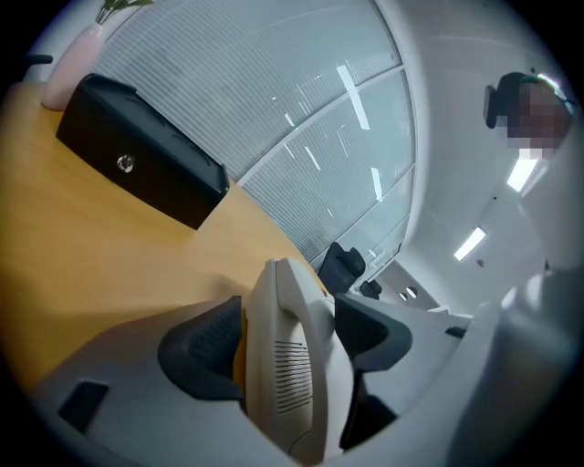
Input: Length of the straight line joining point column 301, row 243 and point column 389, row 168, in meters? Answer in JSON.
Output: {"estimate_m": 1.156}
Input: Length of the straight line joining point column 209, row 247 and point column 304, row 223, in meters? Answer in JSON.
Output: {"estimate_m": 0.961}
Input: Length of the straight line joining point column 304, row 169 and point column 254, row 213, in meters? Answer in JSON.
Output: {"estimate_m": 0.509}
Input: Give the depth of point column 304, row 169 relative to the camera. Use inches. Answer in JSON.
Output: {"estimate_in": 32.3}
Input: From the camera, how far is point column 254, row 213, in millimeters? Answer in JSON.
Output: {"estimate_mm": 499}
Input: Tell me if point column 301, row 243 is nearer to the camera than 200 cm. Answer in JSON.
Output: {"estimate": true}
